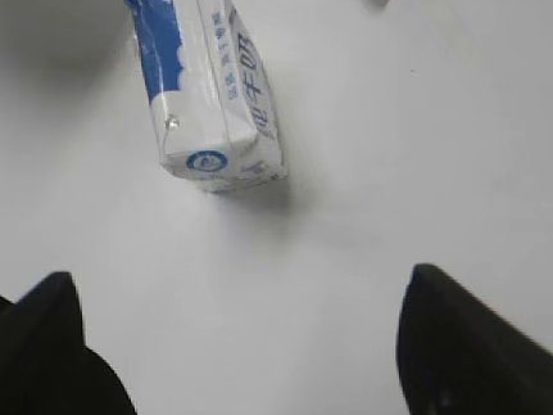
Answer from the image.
Can you tell how far the point at (534, 95) is from the camera?
0.305 m
Let me know the depth of the point at (1, 125).
0.326 m
farther from camera: the point at (438, 383) or the point at (536, 219)?
the point at (536, 219)
